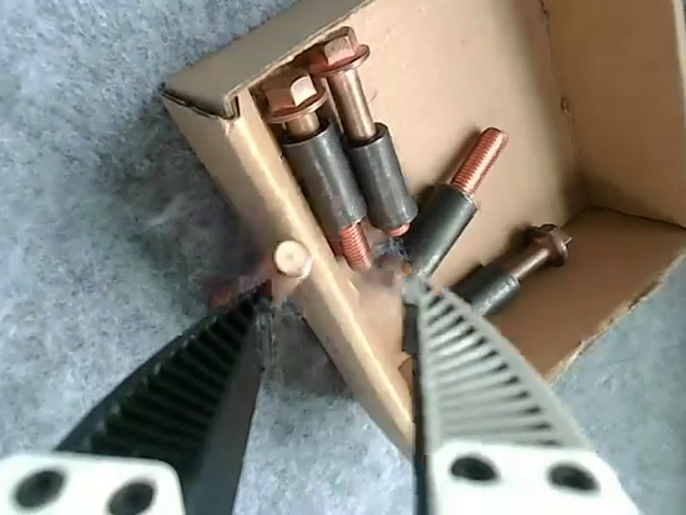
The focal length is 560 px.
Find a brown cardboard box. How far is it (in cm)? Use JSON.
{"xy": [535, 28], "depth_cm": 21.6}
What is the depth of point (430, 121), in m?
0.205
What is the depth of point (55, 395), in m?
0.169
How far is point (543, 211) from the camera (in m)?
0.246
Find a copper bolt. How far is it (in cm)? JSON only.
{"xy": [492, 141], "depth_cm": 20.8}
